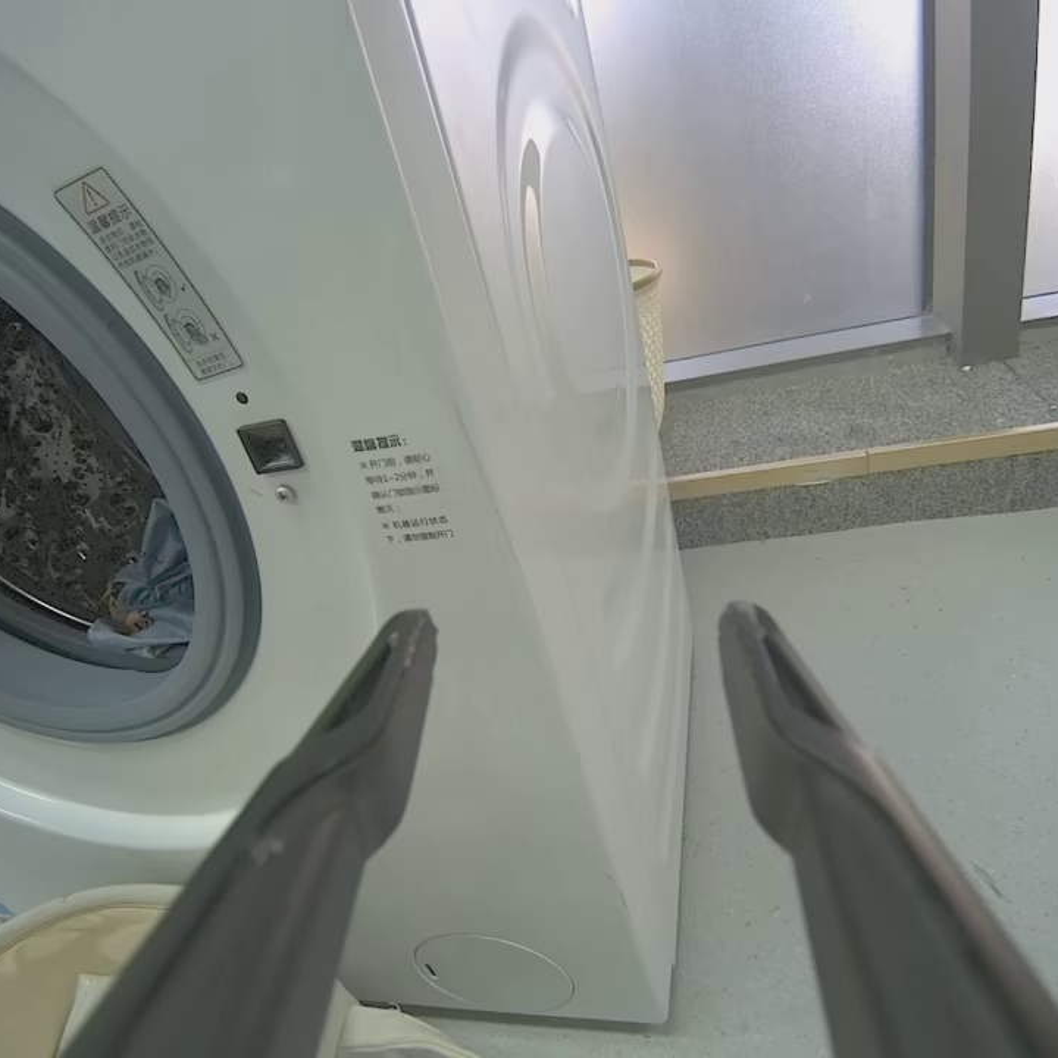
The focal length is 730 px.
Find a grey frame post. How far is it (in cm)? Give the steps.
Position in the image: (974, 46)
Endpoints: (933, 182), (1029, 182)
Size in pixels = 1029 - 933 = 96 px
Real size ≈ 12.1 cm
Distance = focal length · real size / size in pixels = 730 · 12.1 / 96 = 92.0 cm
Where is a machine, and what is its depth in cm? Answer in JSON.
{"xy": [146, 372], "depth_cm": 29.8}
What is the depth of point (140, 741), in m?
0.442
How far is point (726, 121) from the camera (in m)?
1.050
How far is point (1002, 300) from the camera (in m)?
1.020
